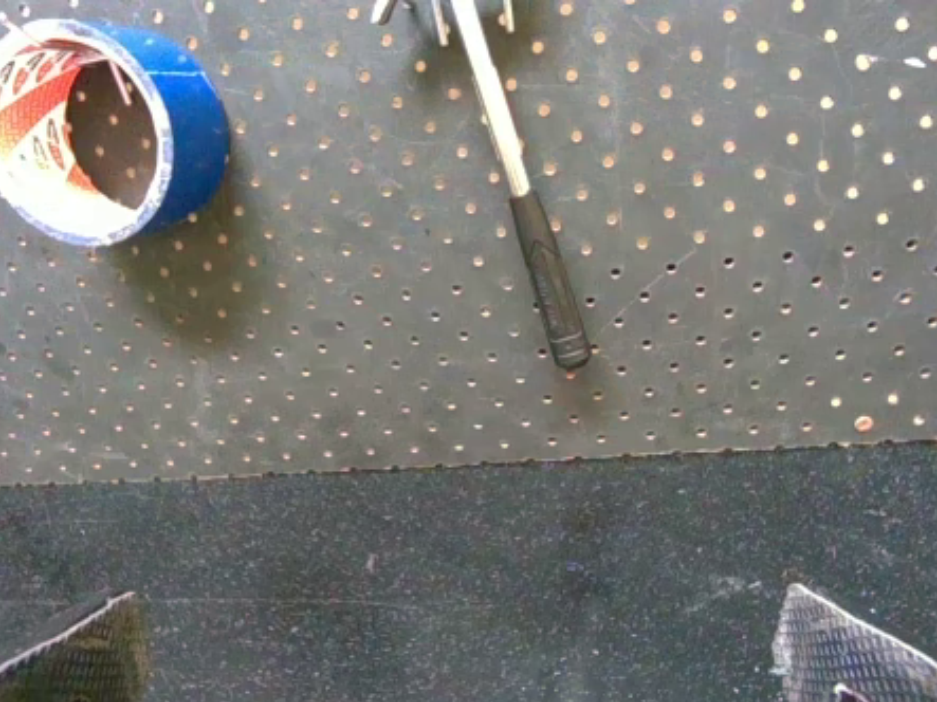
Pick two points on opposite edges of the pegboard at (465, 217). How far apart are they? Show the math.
Actual span ≈ 20.4 cm
Edges: (465, 64), (465, 462)
Span in pixels = 462 − 64 = 398 px
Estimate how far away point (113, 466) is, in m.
0.436
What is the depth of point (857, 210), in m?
0.301
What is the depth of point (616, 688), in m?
0.260
